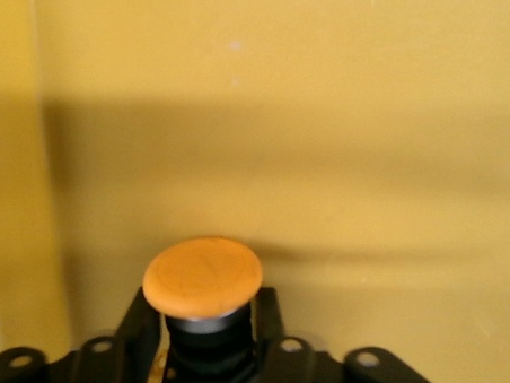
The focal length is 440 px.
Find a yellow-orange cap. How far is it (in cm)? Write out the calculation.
Position in the image: (203, 278)
Edges: (143, 277), (261, 277)
Span in pixels = 261 - 143 = 118 px
Actual span ≈ 3.8 cm
Depth = focal length · actual span / span in pixels = 440 · 3.8 / 118 = 14.2 cm
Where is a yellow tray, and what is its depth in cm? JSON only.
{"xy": [328, 80], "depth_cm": 14.3}
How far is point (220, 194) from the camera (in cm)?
15.7
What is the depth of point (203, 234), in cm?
16.2
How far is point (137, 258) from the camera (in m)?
0.166
